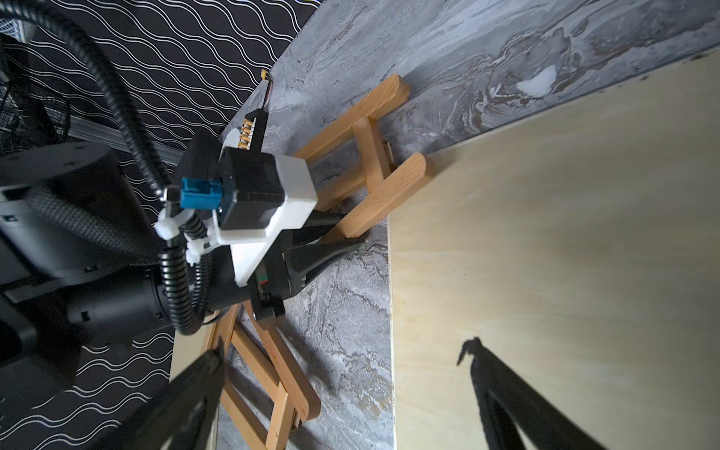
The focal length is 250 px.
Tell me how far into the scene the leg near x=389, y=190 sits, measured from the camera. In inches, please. 8.1
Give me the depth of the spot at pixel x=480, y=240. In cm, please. 17.6
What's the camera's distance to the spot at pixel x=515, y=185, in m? 0.166
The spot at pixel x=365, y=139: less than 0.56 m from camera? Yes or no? yes
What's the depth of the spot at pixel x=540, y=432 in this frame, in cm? 5.9
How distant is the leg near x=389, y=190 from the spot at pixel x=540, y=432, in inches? 6.4
